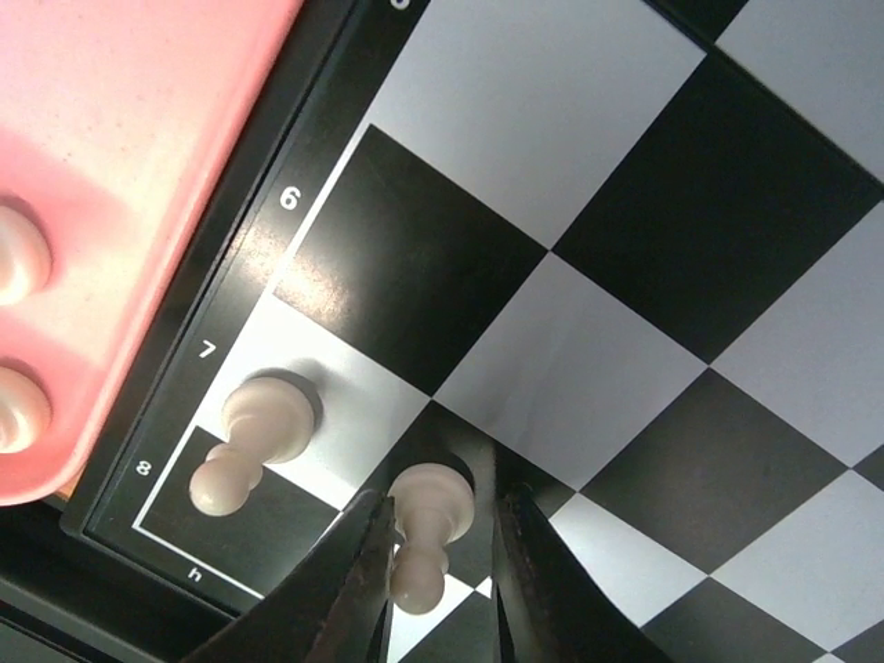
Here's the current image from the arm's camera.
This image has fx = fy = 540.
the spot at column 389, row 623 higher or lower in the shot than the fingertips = lower
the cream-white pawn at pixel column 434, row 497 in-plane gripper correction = left by 2 millimetres and up by 6 millimetres
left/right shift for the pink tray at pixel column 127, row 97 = left by 55 millimetres
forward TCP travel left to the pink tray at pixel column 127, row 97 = 26 millimetres
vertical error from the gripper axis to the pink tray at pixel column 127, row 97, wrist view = up by 68 millimetres
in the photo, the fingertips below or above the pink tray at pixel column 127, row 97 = below
